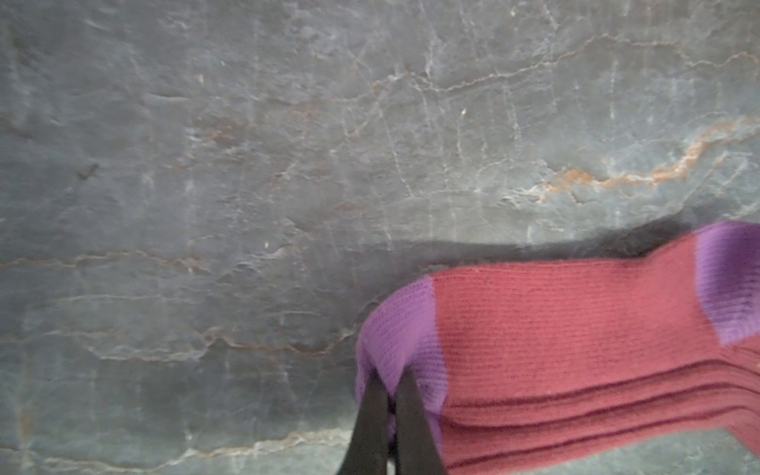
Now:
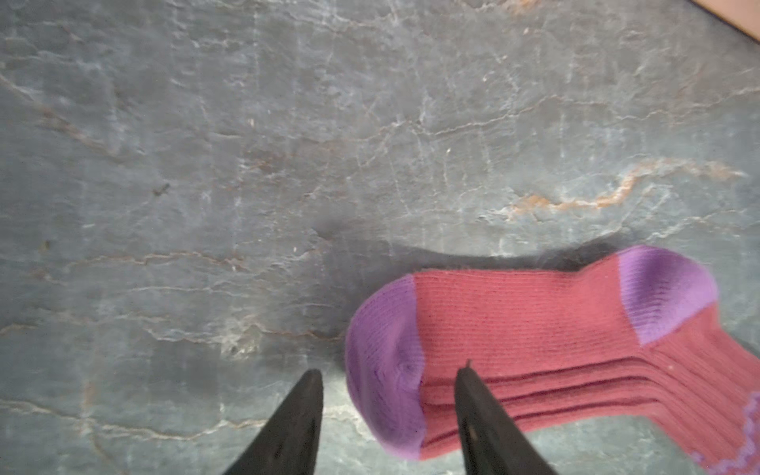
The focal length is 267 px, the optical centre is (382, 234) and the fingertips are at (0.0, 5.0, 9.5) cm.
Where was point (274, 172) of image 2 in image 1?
[234, 145]
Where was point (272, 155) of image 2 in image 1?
[230, 123]
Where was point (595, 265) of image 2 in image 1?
[666, 249]
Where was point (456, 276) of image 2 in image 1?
[490, 273]
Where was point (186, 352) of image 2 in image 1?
[138, 373]
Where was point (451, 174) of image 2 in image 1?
[467, 144]
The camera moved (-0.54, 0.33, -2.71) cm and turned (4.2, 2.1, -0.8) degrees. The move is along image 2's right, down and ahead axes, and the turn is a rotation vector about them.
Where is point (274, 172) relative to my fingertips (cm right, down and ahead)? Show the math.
In image 1: (234, 145)
Lens distortion: small
Corrected for the turn = (234, 145) rotated by (-4.2, -2.1, 0.8) degrees = (226, 163)
Parallax in x = 226 - 274 = -48 px
Pixels from centre = 226 - 382 = -156 px
Depth = (focal length * move right - pixels from centre * move ahead) / parallax = (267 * (-0.54) - (-156) * (-2.71)) / (-48) = (-144.18 - 422.76) / (-48) = -566.94 / (-48) = 11.8 cm
Right of the camera = (x - centre x) * depth / focal length = (274 - 382) * 11.8 / 267 = -4.8 cm
Down from the camera = (y - centre y) * depth / focal length = (172 - 234) * 11.8 / 267 = -2.7 cm
From the fingertips = (right, down, depth) - fingertips = (-4.8, -2.7, 11.8) - (0.0, 5.0, 9.5) = (-4.8, -7.7, 2.3) cm
If I closed now, would that point be between the fingertips? no
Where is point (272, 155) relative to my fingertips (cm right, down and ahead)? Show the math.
In image 1: (230, 123)
Lens distortion: small
Corrected for the turn = (230, 123) rotated by (-4.2, -2.1, 0.8) degrees = (223, 141)
Parallax in x = 223 - 272 = -49 px
Pixels from centre = 223 - 382 = -159 px
Depth = (focal length * move right - pixels from centre * move ahead) / parallax = (267 * (-0.54) - (-159) * (-2.71)) / (-49) = (-144.18 - 430.89) / (-49) = -575.07 / (-49) = 11.7 cm
Right of the camera ~ -4.8 cm
Down from the camera ~ -3.2 cm
From the fingertips = (right, down, depth) - fingertips = (-4.8, -3.2, 11.7) - (0.0, 5.0, 9.5) = (-4.8, -8.2, 2.2) cm
If I closed now, would that point be between the fingertips? no
